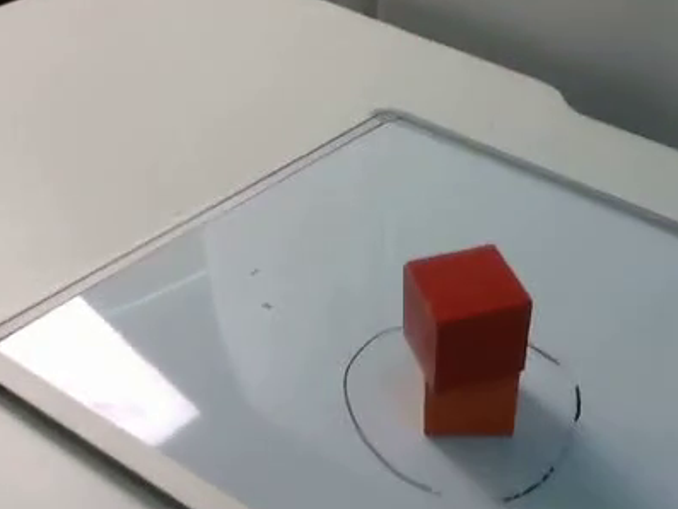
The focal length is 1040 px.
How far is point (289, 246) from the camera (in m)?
0.691
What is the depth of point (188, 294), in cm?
65.0
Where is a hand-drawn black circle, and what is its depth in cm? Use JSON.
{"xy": [514, 465], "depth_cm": 54.7}
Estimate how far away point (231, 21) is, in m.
0.981
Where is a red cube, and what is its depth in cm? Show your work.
Location: (465, 301)
Opposite edges: (454, 253), (481, 380)
Span in pixels = √((481 - 454)² + (380 - 253)²) = 130 px
Real span ≈ 6.5 cm
Depth = focal length × real span / span in pixels = 1040 × 6.5 / 130 = 52.0 cm
